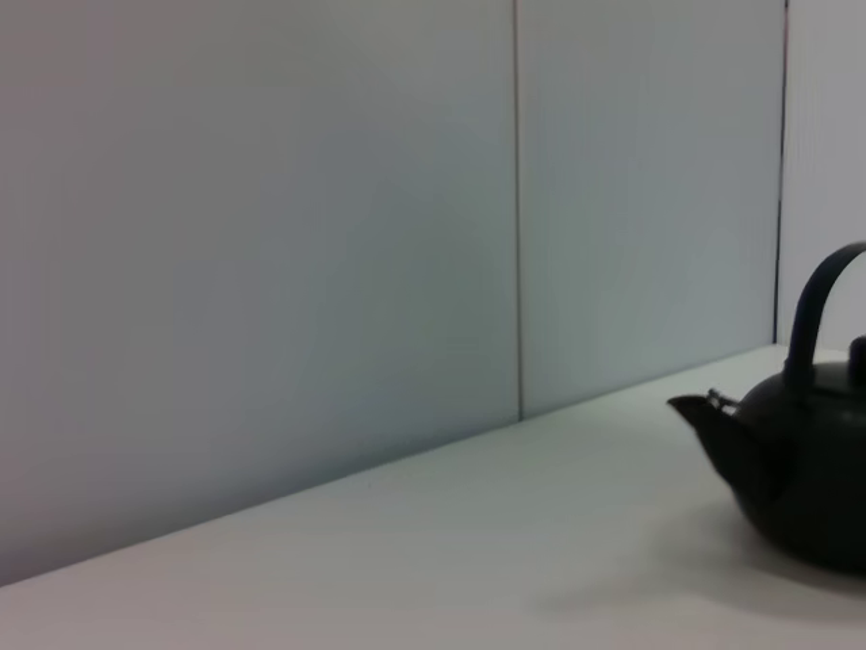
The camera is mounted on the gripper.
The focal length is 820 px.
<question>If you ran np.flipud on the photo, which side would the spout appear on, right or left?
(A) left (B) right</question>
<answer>B</answer>
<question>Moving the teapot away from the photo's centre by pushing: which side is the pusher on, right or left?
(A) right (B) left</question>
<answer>B</answer>
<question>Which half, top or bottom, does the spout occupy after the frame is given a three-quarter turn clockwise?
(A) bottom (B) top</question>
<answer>B</answer>
